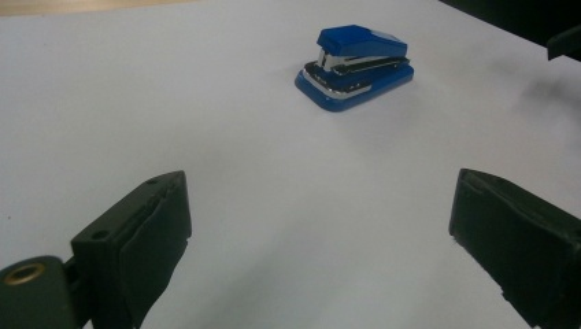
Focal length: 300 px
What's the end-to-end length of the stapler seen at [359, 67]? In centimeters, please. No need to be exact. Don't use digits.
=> Eleven centimetres.
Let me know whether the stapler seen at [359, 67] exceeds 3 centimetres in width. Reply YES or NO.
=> YES.
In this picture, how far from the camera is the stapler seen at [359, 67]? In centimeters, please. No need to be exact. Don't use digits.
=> Twenty-seven centimetres.
